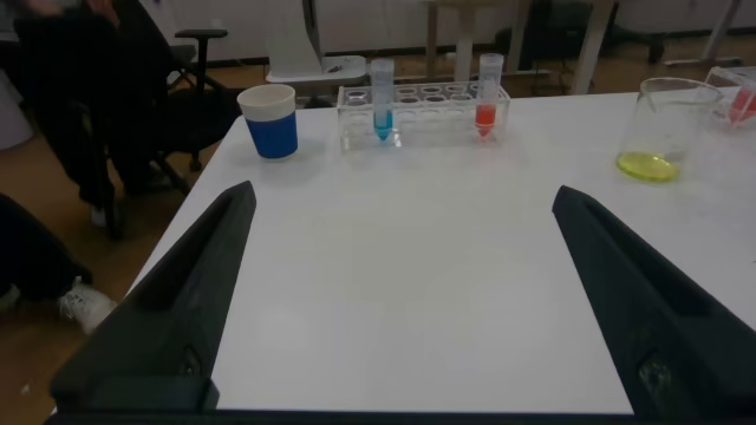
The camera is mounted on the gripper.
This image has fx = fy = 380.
Q: If a wiper moved leftward across the whole photo, which would it pass later, the cup or the test tube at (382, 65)?
A: the cup
Q: Turn the picture upside down. Is the test tube now to the right or left of the cup?
A: left
